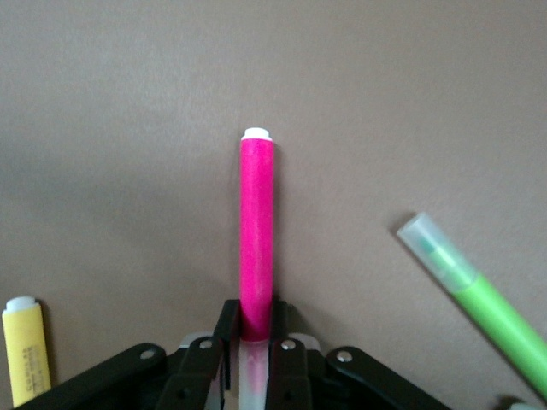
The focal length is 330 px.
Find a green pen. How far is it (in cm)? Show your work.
Pixel: (508, 329)
Edges: (470, 316), (498, 291)
Apparent span = sqrt((498 - 470)^2 + (316 - 291)^2) = 38 px
Real span ≈ 1.6 cm
Depth = focal length * real span / apparent span = 330 * 1.6 / 38 = 13.9 cm
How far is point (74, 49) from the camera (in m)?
0.182
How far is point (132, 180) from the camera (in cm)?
17.3
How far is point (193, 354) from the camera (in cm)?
11.2
